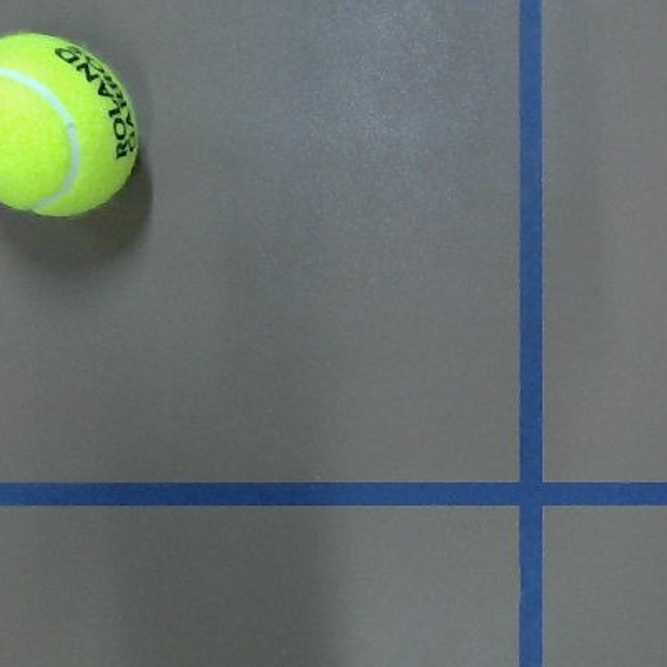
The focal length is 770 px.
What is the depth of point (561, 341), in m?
0.34
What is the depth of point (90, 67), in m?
0.29
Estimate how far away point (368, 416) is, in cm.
33.9
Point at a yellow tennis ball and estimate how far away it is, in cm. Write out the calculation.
Location: (39, 115)
Endpoints: (22, 208), (64, 40)
Size in pixels = sqrt((64 - 22)^2 + (208 - 40)^2) = 173 px
Actual size: about 6.5 cm
Distance = focal length * actual size / size in pixels = 770 * 6.5 / 173 = 28.9 cm
